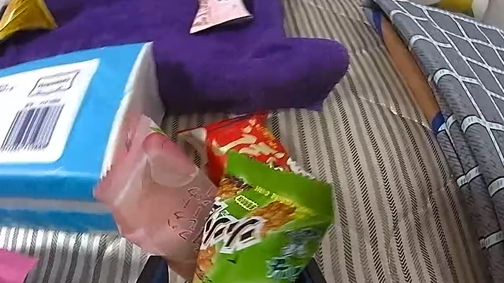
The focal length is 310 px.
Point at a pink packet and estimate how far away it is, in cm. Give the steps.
Location: (160, 198)
Edge pixels: (132, 242), (188, 157)
Size in the image = √((188 - 132)² + (242 - 157)²) = 102 px
Real size ≈ 4.1 cm
Distance = focal length · real size / size in the image = 310 · 4.1 / 102 = 12.5 cm
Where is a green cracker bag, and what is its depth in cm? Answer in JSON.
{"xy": [269, 221], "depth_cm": 8.6}
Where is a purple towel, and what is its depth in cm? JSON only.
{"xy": [249, 66], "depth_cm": 16.6}
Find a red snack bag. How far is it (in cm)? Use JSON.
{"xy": [243, 135], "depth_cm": 15.7}
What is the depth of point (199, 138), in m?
0.16
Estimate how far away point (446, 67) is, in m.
0.16
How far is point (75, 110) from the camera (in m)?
0.12
